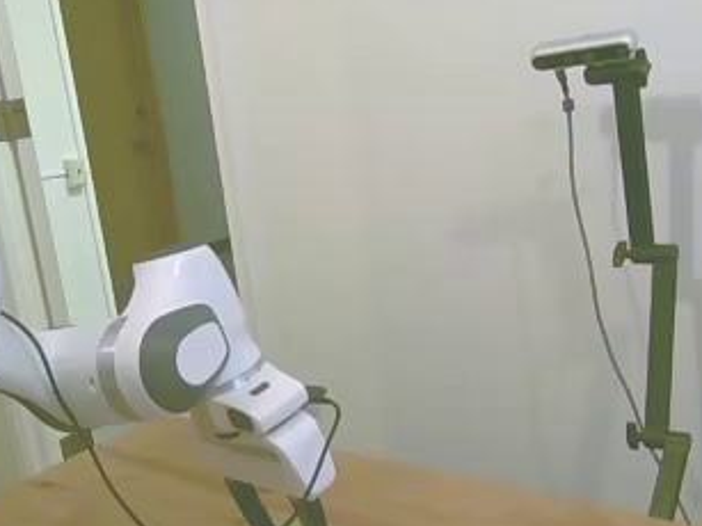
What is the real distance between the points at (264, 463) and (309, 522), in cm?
7.6
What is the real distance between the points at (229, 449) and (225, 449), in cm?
0.9
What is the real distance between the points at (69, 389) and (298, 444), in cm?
20.9
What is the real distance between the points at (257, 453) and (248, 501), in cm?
10.6
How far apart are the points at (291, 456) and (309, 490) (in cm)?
3.9
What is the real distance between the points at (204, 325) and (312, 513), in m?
0.23
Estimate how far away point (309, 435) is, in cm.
82.5
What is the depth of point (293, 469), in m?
0.82
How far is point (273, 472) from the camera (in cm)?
85.8
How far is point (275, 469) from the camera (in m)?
0.85
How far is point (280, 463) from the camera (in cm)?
83.9
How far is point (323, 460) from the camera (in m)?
0.83
